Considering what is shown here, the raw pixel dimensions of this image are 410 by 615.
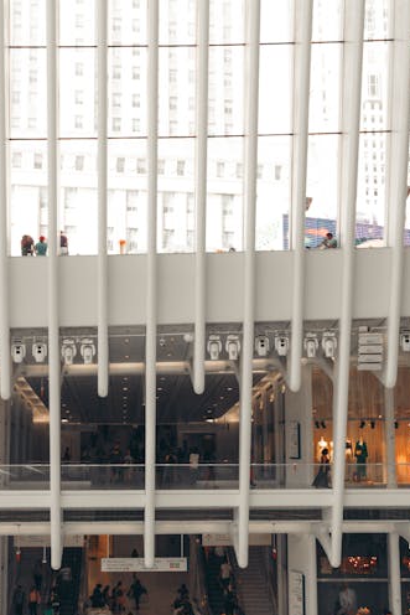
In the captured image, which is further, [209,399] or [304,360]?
[209,399]

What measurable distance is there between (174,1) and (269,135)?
362cm

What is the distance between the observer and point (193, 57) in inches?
924

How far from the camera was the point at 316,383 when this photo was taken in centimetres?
2717

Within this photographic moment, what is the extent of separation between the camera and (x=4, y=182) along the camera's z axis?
21.0 meters

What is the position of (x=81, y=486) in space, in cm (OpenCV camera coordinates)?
(-263, 379, 2279)

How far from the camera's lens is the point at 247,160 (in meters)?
21.2

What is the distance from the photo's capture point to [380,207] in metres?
22.6

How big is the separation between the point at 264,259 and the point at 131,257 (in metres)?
2.67

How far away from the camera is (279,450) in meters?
30.2

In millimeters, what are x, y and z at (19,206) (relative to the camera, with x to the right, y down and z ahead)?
(-4024, -2185, 23294)

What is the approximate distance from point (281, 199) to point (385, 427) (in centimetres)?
713

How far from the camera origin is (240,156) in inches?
906

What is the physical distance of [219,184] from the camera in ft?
74.8

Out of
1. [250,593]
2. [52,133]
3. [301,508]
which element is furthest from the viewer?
[250,593]

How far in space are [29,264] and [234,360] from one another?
4671 mm

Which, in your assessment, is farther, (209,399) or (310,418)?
(209,399)

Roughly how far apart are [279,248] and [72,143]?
4931mm

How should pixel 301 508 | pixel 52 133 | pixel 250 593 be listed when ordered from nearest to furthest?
1. pixel 52 133
2. pixel 301 508
3. pixel 250 593

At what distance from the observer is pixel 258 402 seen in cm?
3354

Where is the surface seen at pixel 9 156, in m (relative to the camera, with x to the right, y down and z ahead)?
(-4.20, -3.22, 23.06)

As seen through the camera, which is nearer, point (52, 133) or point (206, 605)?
point (52, 133)

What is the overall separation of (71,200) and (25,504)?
6448mm
